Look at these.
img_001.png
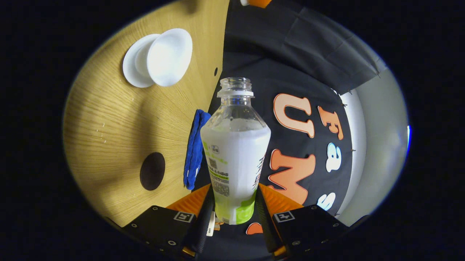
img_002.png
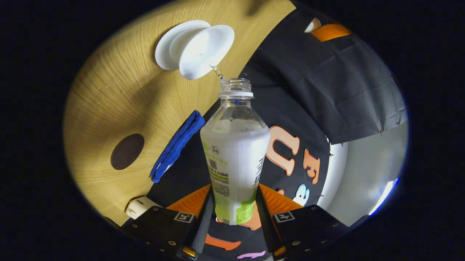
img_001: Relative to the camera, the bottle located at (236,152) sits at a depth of 0.082m.
